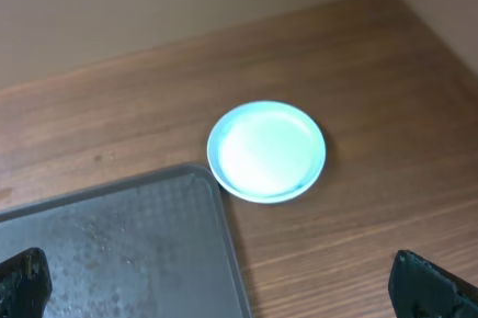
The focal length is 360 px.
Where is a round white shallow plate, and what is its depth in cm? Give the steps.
Pixel: (264, 140)
Opposite edges: (207, 151), (325, 151)
Size in the image = 325 - 207 = 118 px
Real size: about 18.7 cm
Depth = focal length * real size / size in the image = 360 * 18.7 / 118 = 57.1 cm
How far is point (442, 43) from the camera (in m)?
0.697
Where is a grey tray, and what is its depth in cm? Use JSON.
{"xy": [131, 235], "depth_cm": 53.5}
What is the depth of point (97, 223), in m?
0.553
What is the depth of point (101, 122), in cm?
67.5
